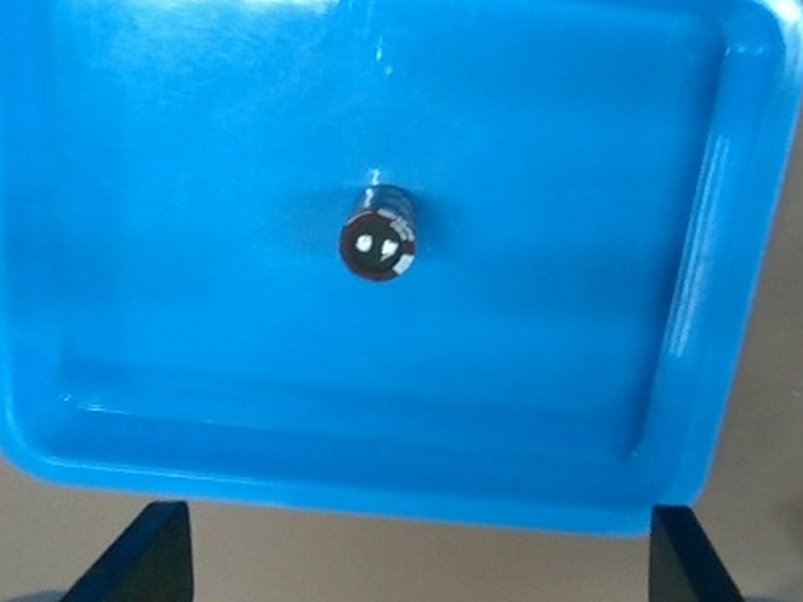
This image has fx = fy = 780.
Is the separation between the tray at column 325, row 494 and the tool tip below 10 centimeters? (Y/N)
N
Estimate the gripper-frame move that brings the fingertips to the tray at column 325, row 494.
5.7 centimeters left / 6.7 centimeters down / 19.3 centimeters forward
